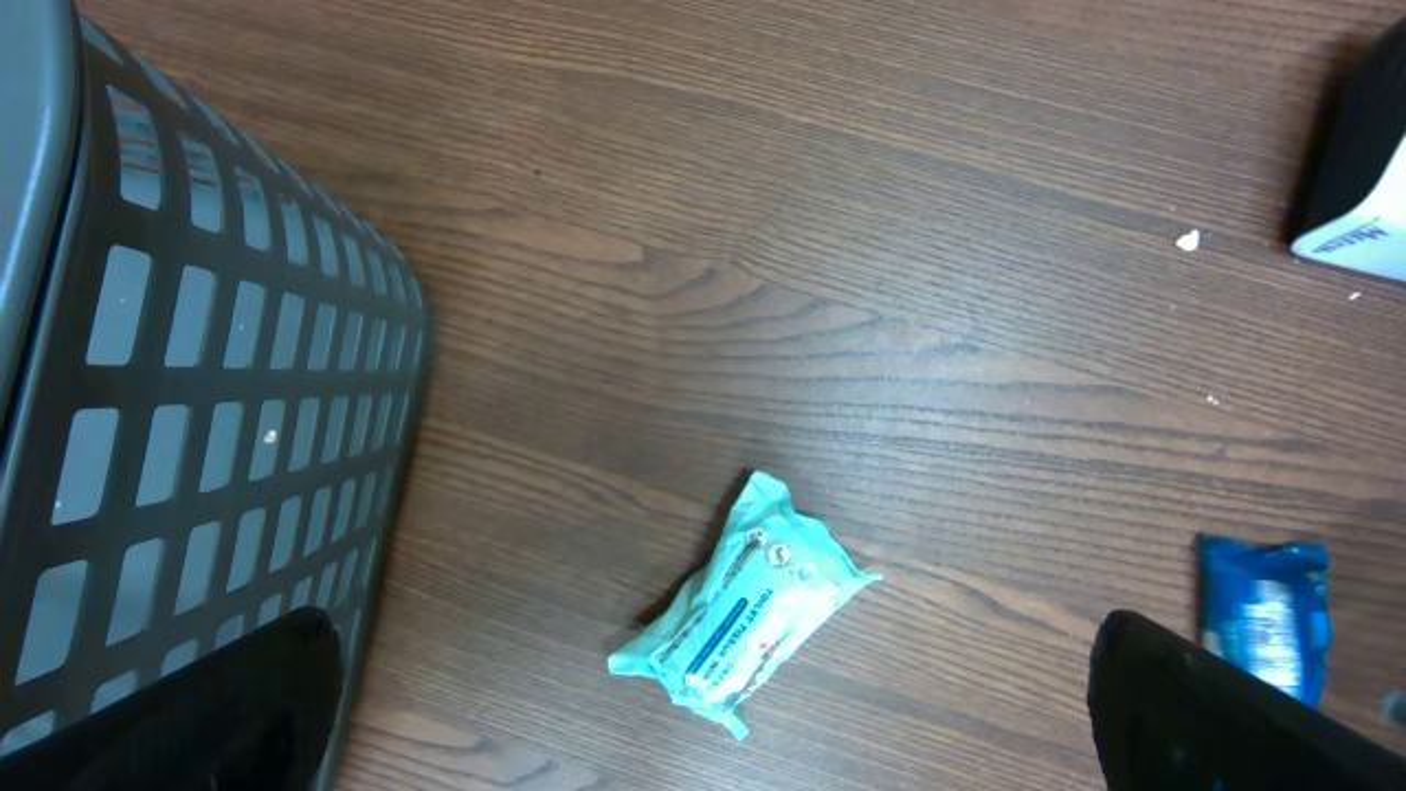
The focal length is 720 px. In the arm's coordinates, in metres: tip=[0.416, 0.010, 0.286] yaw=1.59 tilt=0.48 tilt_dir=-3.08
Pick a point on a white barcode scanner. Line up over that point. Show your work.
White barcode scanner: pixel (1354, 212)
Spot straight below the gripper: (716, 470)
Offset right in the image ≈ 0.291 m
Offset up in the image ≈ 0.127 m
Image right, in the arm's axes = (cos(yaw), sin(yaw)) = (cos(1.59), sin(1.59)) = (-0.019, 1.000)
Image up, in the arm's axes = (-sin(yaw), cos(yaw)) = (-1.000, -0.019)
Move = offset right · image right + offset up · image up = 0.291 · (-0.019, 1.000) + 0.127 · (-1.000, -0.019) = (-0.133, 0.289) m
Target = tip + move = (0.416, 0.010) + (-0.133, 0.289) = (0.283, 0.299) m
Distance to move = √((-0.133)² + 0.289²) = 0.318 m
Lined up to begin with (within 0.02 m)? 0.318 ≥ 0.02, so no
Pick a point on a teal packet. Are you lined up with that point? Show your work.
Teal packet: pixel (778, 578)
Spot straight below the gripper: (716, 470)
Offset right in the image ≈ 0.032 m
Offset up in the image ≈ -0.052 m
Image right, in the arm's axes = (cos(yaw), sin(yaw)) = (cos(1.59), sin(1.59)) = (-0.019, 1.000)
Image up, in the arm's axes = (-sin(yaw), cos(yaw)) = (-1.000, -0.019)
Move = offset right · image right + offset up · image up = 0.032 · (-0.019, 1.000) + (-0.052) · (-1.000, -0.019) = (0.051, 0.033) m
Target = tip + move = (0.416, 0.010) + (0.051, 0.033) = (0.467, 0.043) m
Distance to move = √(0.051² + 0.033²) = 0.061 m
Lined up (within 0.02 m)? 0.061 ≥ 0.02, so no
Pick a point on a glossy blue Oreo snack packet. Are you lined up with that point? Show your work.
Glossy blue Oreo snack packet: pixel (1266, 627)
Spot straight below the gripper: (716, 470)
Offset right in the image ≈ 0.276 m
Offset up in the image ≈ -0.072 m
Image right, in the arm's axes = (cos(yaw), sin(yaw)) = (cos(1.59), sin(1.59)) = (-0.019, 1.000)
Image up, in the arm's axes = (-sin(yaw), cos(yaw)) = (-1.000, -0.019)
Move = offset right · image right + offset up · image up = 0.276 · (-0.019, 1.000) + (-0.072) · (-1.000, -0.019) = (0.067, 0.277) m
Target = tip + move = (0.416, 0.010) + (0.067, 0.277) = (0.483, 0.287) m
Distance to move = √(0.067² + 0.277²) = 0.285 m
Lined up (within 0.02 m)? 0.285 ≥ 0.02, so no
